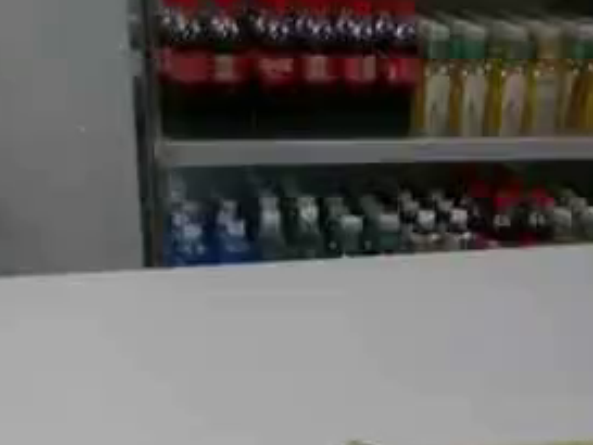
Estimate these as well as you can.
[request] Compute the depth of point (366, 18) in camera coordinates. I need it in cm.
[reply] 123.6
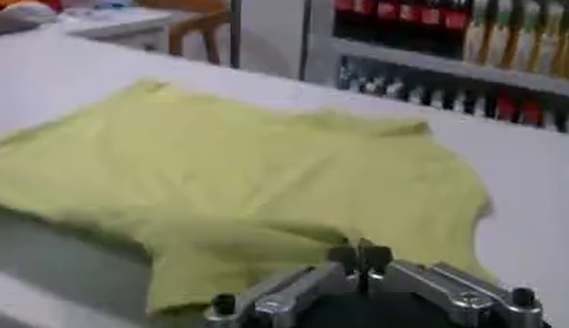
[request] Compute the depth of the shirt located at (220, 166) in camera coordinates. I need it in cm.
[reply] 50.1
